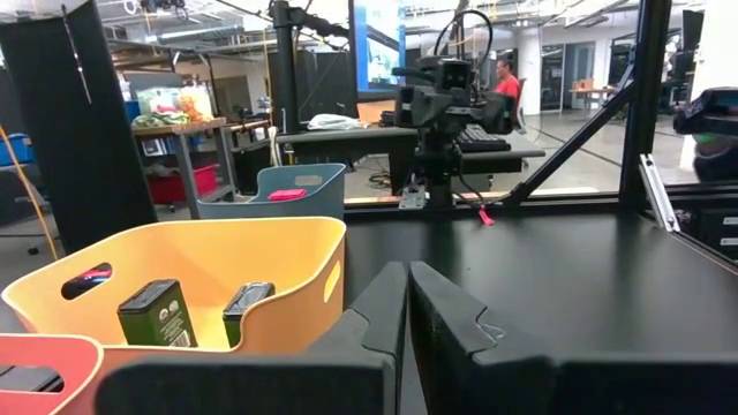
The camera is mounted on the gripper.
The distance from the camera to the spot at (x=292, y=136) is 116.3 cm.
The nearer to the camera, of the spot at (x=37, y=280) and the spot at (x=498, y=171), is the spot at (x=37, y=280).
The distance between the camera and the spot at (x=524, y=73) comes out to 482.4 cm.
In this image, the depth of the spot at (x=398, y=308) is roughly 7.4 cm.
Given the spot at (x=581, y=137) and the spot at (x=0, y=261), the farther one from the lens is the spot at (x=0, y=261).
